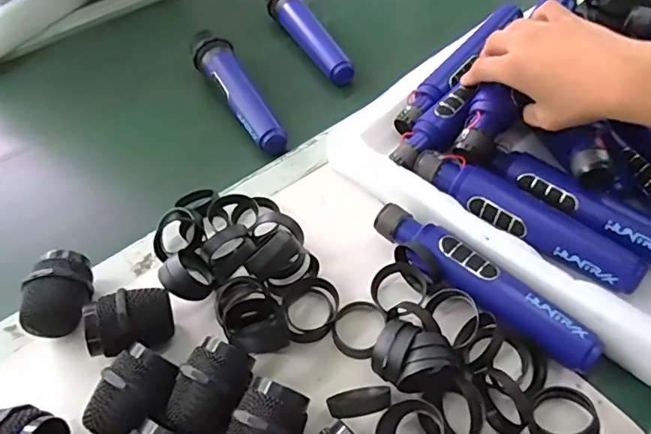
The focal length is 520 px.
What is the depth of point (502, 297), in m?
0.386
